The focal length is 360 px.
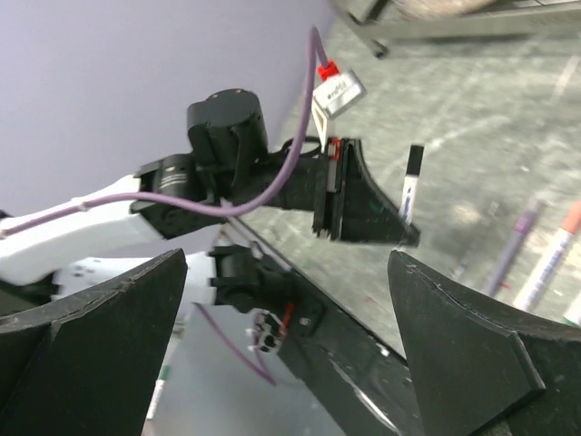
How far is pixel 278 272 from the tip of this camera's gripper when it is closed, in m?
0.47

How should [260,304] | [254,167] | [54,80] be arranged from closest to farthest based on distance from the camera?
1. [254,167]
2. [260,304]
3. [54,80]

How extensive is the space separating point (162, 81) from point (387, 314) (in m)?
0.57

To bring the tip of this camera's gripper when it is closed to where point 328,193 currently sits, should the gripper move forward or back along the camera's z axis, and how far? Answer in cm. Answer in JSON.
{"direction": "forward", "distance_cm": 19.0}

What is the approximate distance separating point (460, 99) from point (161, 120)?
0.53 meters

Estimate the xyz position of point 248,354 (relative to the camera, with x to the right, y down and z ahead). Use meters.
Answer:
(-0.087, 0.245, 0.629)

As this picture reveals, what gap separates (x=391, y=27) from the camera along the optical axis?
1.727 ft

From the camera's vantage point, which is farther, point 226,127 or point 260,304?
point 260,304

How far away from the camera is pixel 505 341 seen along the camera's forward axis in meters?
0.07

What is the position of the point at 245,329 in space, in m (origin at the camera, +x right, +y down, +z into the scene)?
(-0.096, 0.210, 0.661)

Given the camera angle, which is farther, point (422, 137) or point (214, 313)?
point (214, 313)

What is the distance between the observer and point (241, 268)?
1.696 ft

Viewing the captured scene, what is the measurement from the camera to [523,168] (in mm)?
390

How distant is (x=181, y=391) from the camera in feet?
2.49

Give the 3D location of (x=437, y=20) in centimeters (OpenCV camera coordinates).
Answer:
(18.2, -25.4, 45.8)

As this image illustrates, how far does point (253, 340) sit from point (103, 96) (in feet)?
1.67

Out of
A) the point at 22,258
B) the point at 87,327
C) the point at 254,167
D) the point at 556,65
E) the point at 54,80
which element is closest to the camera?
the point at 87,327

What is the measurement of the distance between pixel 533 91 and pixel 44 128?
73.3 cm

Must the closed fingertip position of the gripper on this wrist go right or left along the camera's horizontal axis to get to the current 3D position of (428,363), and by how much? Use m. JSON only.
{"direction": "right", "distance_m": 0.044}

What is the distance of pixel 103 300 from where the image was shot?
9.2 centimetres

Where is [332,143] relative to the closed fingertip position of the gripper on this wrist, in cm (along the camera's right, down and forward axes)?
(3.8, -8.4, 17.7)

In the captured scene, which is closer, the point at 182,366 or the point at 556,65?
the point at 556,65

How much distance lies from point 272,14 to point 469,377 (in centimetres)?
80.0

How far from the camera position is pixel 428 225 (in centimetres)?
45.4

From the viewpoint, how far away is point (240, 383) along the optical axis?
621 millimetres

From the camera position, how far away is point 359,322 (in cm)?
48.7

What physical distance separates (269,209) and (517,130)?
46.1 centimetres
